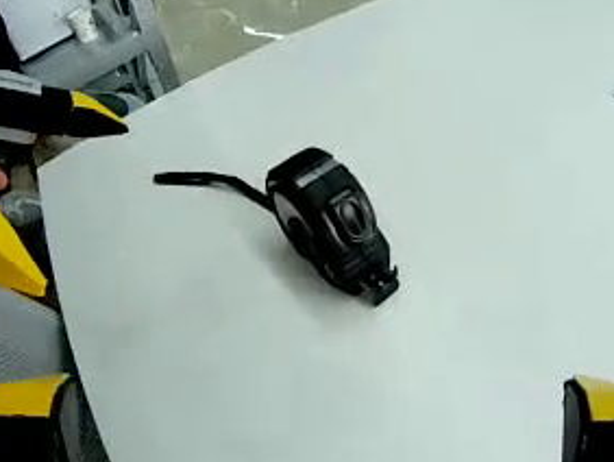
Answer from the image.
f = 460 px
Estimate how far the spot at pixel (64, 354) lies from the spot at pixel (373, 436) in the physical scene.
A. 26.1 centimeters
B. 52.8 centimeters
A
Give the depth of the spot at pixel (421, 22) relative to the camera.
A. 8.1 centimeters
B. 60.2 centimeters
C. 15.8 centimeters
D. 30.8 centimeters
B
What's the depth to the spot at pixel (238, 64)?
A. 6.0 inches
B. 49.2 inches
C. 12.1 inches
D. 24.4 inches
D
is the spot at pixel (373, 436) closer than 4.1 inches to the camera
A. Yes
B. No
B
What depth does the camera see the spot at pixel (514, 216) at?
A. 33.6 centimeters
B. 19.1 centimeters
A
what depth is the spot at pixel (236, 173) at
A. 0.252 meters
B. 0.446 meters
B
